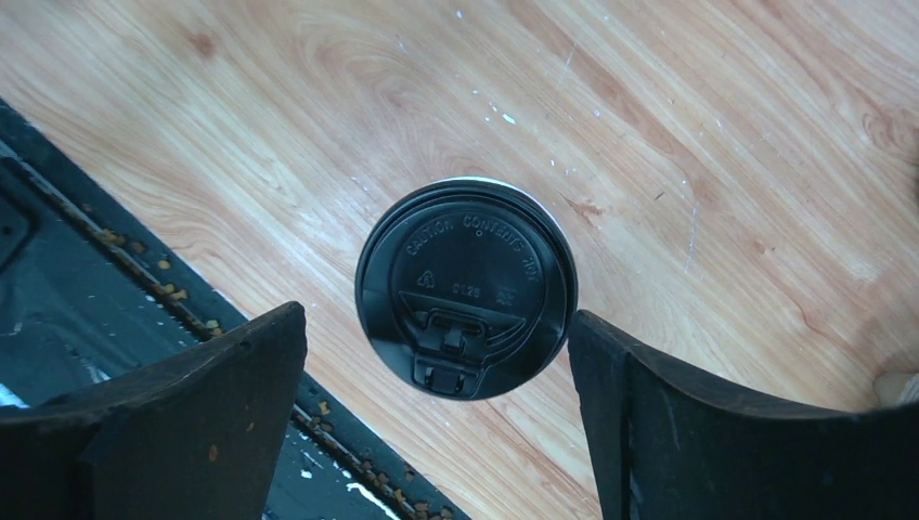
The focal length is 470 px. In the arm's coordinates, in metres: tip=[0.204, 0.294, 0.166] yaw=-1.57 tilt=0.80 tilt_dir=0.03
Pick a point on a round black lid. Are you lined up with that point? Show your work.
Round black lid: at (467, 281)
Going straight down, the gripper lands at: (442, 298)
Offset right in the picture: about 0.010 m
Offset up in the picture: about 0.007 m
Picture right, in the arm's axes = (cos(yaw), sin(yaw)) = (cos(-1.57), sin(-1.57)) = (0.001, -1.000)
Picture up, in the arm's axes = (-sin(yaw), cos(yaw)) = (1.000, 0.001)
Move = offset right * picture right + offset up * picture up = 0.010 * (0.001, -1.000) + 0.007 * (1.000, 0.001) = (0.007, -0.010) m
New position = tip + move = (0.204, 0.294) + (0.007, -0.010) = (0.211, 0.284) m
Distance to move = sqrt(0.007^2 + (-0.010)^2) = 0.012 m
Lined up (within 0.02 m)? 0.012 < 0.02, so yes
